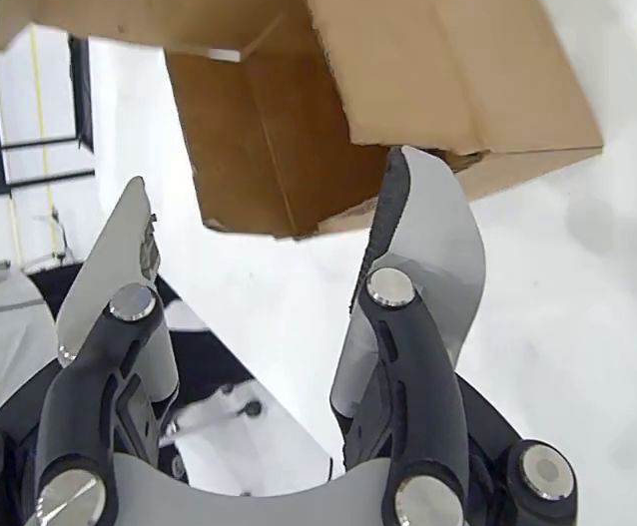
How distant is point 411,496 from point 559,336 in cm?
16.7

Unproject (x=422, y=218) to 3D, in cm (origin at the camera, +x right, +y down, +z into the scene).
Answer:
(1.8, -0.8, 9.0)

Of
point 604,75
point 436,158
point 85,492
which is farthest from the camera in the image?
point 604,75

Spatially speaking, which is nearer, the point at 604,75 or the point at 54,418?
the point at 54,418

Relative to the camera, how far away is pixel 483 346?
234mm

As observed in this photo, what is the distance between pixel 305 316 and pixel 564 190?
193mm

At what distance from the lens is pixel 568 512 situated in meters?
0.071

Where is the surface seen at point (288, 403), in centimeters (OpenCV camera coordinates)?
(-2.9, 10.7, 38.2)

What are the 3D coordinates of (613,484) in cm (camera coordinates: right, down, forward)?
(11.7, 8.9, 20.8)

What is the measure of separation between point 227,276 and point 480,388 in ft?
0.734

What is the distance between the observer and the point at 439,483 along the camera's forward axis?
0.204ft

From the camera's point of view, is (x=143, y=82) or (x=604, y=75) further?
(x=143, y=82)

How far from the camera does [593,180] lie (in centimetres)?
17.5

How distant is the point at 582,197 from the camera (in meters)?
0.180

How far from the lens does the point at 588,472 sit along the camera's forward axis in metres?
0.214

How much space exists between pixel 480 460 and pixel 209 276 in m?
0.364

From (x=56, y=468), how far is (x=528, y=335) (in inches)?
7.70

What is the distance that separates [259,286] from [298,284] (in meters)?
0.048

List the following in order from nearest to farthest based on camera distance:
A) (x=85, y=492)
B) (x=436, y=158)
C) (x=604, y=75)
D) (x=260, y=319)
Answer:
(x=85, y=492) → (x=436, y=158) → (x=604, y=75) → (x=260, y=319)

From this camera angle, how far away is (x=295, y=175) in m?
0.191

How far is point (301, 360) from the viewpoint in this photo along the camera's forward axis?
0.351m

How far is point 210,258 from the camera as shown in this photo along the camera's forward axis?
0.408 m

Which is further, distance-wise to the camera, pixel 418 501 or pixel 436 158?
pixel 436 158
